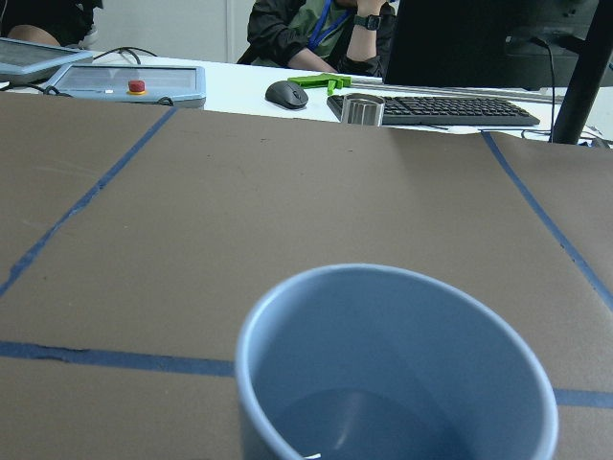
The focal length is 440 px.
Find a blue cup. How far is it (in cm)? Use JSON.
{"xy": [367, 361], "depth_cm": 16.3}
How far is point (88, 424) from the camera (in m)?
0.203
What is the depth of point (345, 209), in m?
0.392
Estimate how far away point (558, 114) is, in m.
0.663
